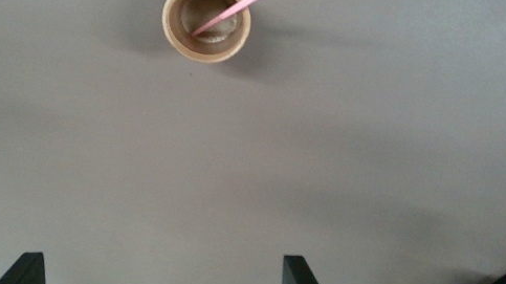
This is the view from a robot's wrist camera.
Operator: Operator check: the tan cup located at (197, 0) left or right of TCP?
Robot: right
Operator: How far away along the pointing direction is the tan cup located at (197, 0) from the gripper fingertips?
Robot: 13.6 inches
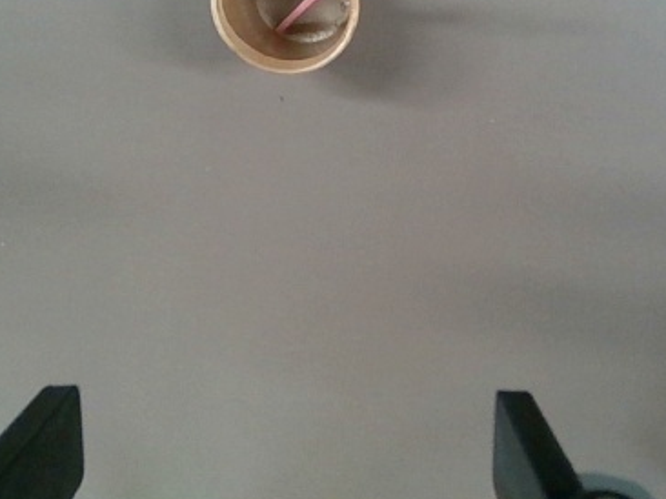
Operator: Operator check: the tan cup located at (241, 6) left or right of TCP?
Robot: left
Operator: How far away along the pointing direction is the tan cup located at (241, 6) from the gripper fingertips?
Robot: 12.0 inches
